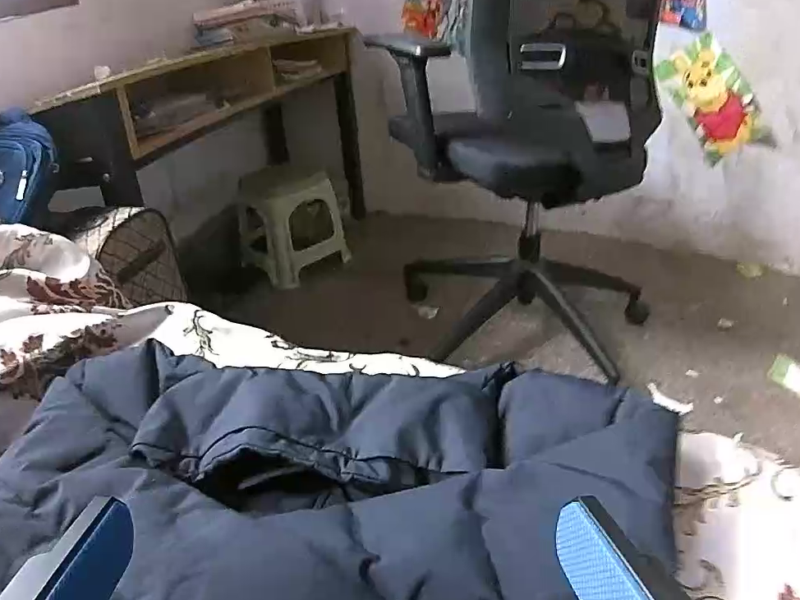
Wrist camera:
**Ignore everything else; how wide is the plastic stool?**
0.30 meters

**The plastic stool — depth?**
1.36 meters

